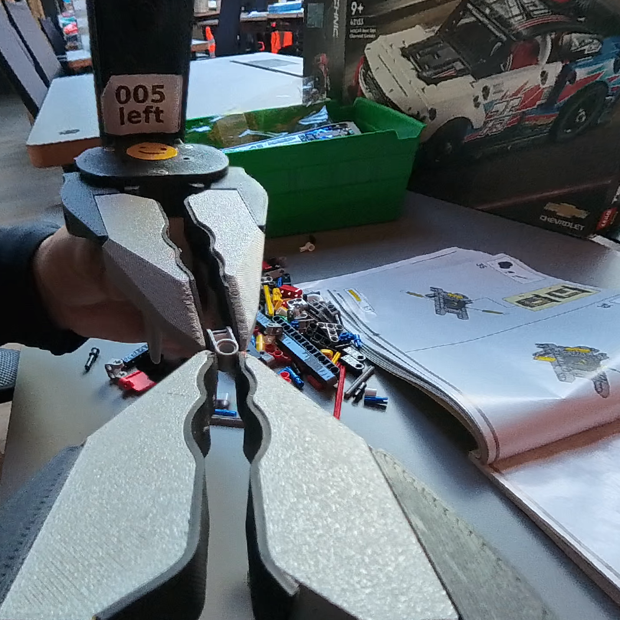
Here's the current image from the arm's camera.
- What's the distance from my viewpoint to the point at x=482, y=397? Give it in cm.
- 30.6 cm or so.
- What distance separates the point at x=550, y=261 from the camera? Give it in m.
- Close to 0.530 m.
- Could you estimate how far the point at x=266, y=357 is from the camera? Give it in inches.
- I'd say 14.6 in.
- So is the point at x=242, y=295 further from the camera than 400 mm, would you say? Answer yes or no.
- No.
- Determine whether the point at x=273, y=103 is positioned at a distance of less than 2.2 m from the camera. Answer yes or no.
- Yes.
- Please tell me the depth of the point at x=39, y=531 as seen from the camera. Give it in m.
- 0.065 m or so.
